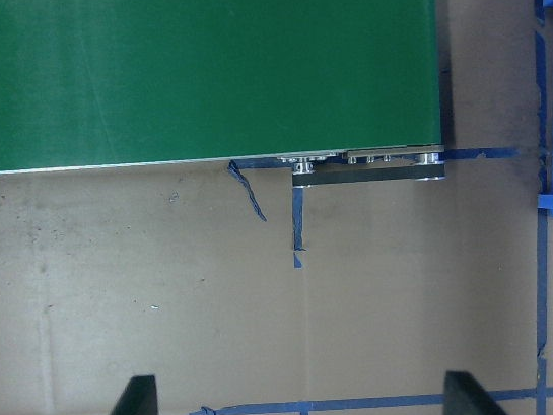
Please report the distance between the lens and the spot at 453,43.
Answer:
453 mm, roughly.
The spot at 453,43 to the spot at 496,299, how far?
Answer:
Looks like 252 mm.
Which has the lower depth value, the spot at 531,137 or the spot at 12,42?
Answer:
The nearer one is the spot at 12,42.
